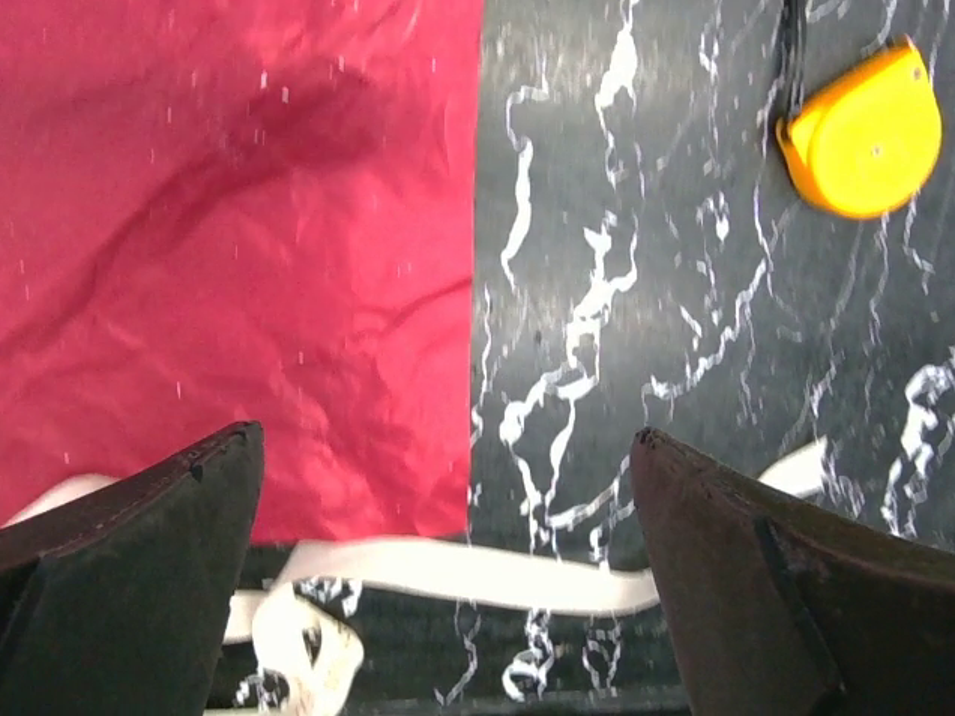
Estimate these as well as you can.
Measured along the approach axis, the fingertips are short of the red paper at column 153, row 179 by 5.5 in.
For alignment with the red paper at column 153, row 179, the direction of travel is left.
